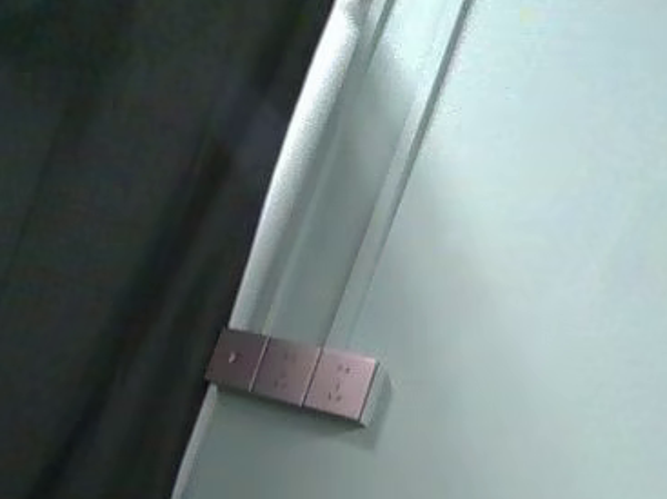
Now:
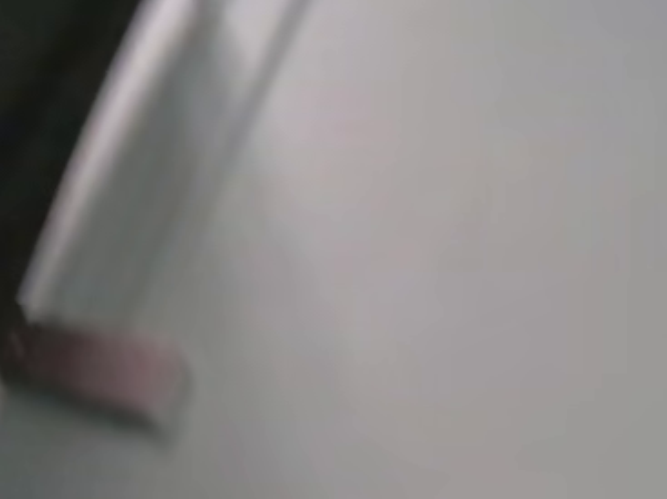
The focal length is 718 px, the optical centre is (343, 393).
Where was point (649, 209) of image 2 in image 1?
out of view
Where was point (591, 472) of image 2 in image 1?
out of view
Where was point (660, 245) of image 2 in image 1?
out of view
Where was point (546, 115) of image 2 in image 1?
out of view
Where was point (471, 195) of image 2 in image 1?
[647, 224]
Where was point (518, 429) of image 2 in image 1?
out of view
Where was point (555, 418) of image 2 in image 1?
out of view
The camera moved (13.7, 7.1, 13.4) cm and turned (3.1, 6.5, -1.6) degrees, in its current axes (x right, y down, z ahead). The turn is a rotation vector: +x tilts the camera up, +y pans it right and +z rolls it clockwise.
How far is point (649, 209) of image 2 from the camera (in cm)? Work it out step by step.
Match in image 1: out of view, so can't triangulate
Depth by eye: about 74.7 cm
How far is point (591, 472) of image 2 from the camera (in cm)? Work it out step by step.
Match in image 1: out of view, so can't triangulate
Depth by eye: about 67.3 cm
